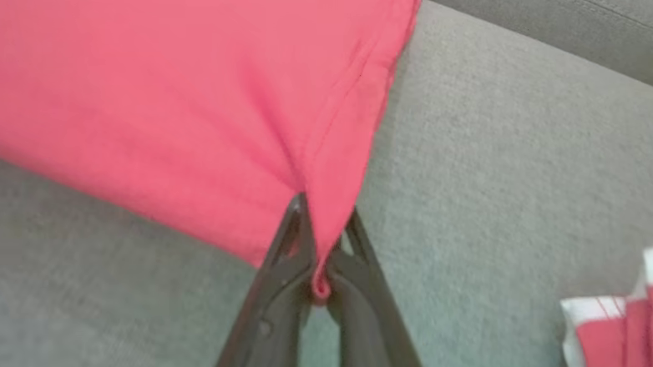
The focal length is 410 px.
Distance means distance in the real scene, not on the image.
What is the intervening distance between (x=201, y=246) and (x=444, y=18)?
208mm

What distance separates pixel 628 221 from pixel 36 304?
0.834 ft

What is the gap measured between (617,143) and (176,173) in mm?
228

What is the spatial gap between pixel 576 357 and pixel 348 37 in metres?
0.161

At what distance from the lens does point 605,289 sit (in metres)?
0.177

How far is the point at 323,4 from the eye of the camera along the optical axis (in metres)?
0.209

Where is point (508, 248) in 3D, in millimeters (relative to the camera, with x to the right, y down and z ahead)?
(78, 28, 178)

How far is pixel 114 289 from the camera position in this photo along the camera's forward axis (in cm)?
14.6

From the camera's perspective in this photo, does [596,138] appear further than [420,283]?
Yes

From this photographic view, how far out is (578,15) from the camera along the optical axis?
34.8 centimetres

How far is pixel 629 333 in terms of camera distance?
139 mm

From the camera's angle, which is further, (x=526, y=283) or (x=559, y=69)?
(x=559, y=69)

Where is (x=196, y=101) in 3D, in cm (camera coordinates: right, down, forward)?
(-5.0, -3.1, 15.5)

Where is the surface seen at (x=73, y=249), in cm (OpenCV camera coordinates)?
(-9.4, 2.5, 15.0)

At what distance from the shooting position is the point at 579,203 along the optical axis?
19.7 centimetres

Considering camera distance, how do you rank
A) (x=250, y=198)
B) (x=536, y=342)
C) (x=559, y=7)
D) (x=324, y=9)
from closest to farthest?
1. (x=250, y=198)
2. (x=536, y=342)
3. (x=324, y=9)
4. (x=559, y=7)

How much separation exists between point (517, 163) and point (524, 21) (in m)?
0.222

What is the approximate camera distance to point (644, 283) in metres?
0.146

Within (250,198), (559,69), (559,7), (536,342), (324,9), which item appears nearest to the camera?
(250,198)

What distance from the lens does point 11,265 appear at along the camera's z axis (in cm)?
14.5

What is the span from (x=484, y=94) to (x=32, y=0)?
0.226 meters

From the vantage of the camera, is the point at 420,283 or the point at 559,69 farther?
the point at 559,69

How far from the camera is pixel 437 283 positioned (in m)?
0.165
